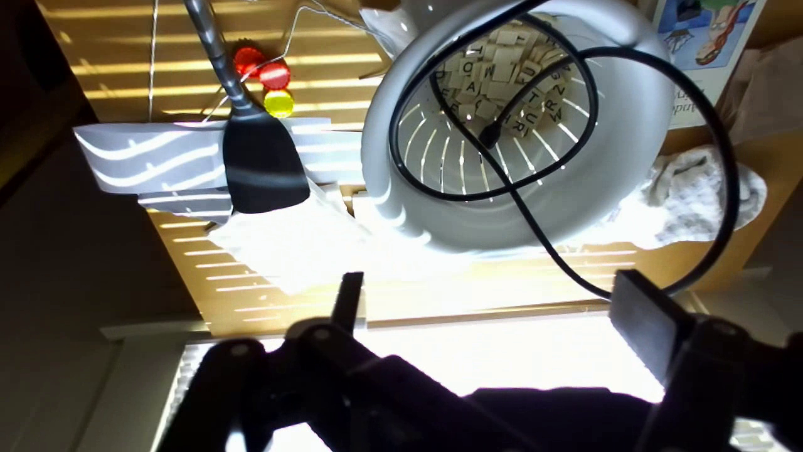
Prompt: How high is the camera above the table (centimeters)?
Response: 48

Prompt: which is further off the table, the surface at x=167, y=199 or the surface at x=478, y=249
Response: surface at x=478, y=249

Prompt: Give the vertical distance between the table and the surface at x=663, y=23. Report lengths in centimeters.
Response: 2

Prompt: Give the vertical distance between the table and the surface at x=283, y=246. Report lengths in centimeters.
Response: 2

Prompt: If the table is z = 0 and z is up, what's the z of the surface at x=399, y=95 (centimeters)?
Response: 15

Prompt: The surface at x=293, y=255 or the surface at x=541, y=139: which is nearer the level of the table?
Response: surface at x=293, y=255

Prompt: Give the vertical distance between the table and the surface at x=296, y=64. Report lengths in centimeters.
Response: 0

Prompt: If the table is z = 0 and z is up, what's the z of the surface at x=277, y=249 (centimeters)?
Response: 2

